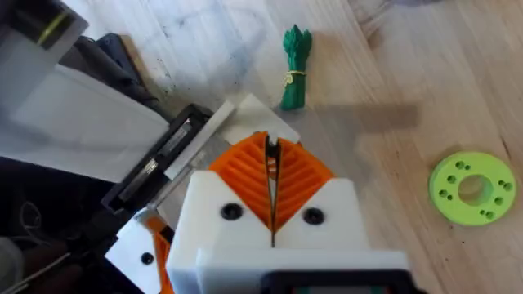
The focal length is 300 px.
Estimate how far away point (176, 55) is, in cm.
40.9
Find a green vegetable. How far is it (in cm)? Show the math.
Location: (296, 67)
Edge pixels: (294, 109), (298, 26)
Span in the image = √((298 - 294)² + (109 - 26)²) = 83 px
Real span ≈ 10.0 cm
Depth = focal length × real span / span in the image = 300 × 10.0 / 83 = 36.1 cm
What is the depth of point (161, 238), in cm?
23.8
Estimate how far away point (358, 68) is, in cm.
37.4
